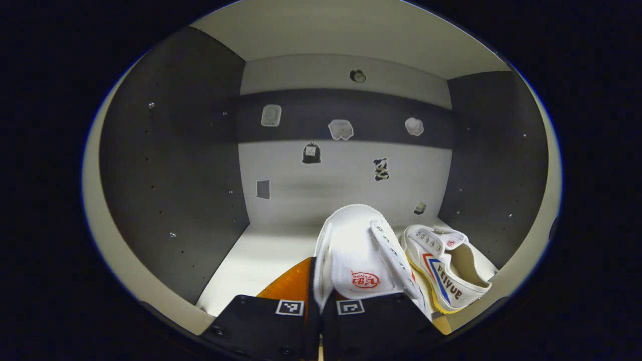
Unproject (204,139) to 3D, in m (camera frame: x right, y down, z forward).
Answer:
(-0.168, -0.072, 0.182)

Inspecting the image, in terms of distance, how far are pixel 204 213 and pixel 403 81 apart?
45.8 centimetres

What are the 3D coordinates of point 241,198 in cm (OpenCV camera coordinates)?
(-17.0, 3.6, 31.5)

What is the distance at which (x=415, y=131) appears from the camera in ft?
0.94

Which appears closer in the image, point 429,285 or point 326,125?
point 429,285

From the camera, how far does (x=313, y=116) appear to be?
27.5cm

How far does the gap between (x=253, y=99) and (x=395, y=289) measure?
374 mm

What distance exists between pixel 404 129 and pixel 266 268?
39.2 cm

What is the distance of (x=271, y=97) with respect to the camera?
258 millimetres

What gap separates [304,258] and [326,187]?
164mm

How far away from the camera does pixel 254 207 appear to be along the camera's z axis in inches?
13.42

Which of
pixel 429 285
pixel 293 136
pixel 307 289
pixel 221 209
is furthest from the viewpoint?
pixel 293 136

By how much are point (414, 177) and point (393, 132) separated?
12.8cm

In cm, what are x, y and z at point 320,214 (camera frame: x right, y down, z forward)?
(0.1, 8.0, 35.2)

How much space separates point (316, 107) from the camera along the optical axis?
269 millimetres

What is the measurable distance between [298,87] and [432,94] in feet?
1.00

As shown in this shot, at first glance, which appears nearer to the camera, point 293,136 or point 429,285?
point 429,285

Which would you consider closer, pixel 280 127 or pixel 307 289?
pixel 307 289

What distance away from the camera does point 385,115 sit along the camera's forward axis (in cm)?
27.4

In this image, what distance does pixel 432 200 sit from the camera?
348 mm

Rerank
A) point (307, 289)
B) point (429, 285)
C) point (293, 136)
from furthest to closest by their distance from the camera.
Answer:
point (293, 136) → point (429, 285) → point (307, 289)

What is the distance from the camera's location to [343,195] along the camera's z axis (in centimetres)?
33.6

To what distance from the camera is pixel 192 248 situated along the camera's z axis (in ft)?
0.47
